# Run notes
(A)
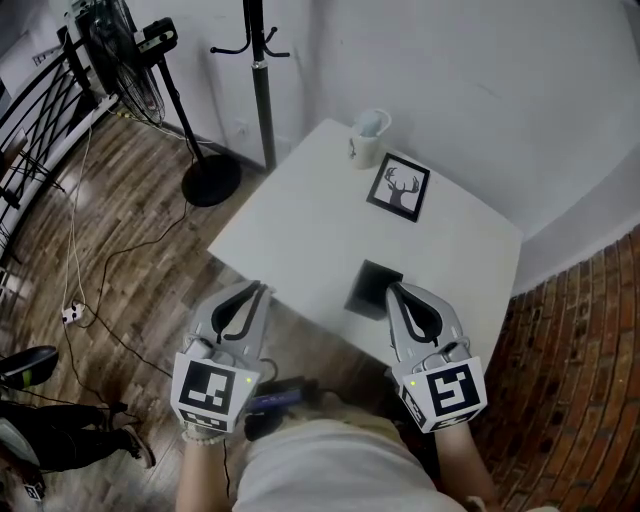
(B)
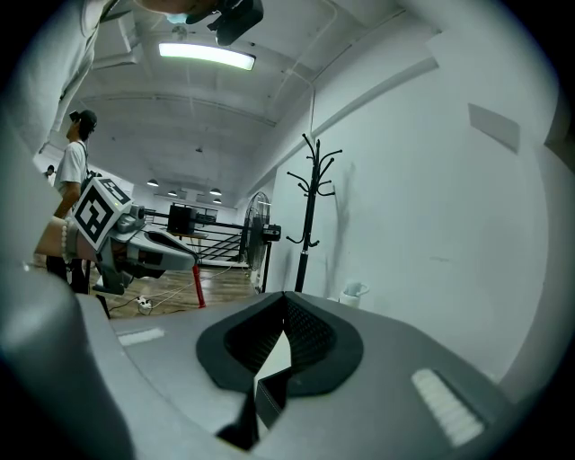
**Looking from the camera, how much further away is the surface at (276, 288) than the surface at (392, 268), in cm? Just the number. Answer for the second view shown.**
102

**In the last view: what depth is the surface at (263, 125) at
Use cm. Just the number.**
264

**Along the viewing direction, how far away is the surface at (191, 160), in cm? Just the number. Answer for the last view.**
402

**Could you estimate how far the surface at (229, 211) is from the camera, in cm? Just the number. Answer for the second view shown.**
531

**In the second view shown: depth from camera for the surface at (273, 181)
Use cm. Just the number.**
270

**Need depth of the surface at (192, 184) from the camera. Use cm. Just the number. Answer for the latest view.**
545

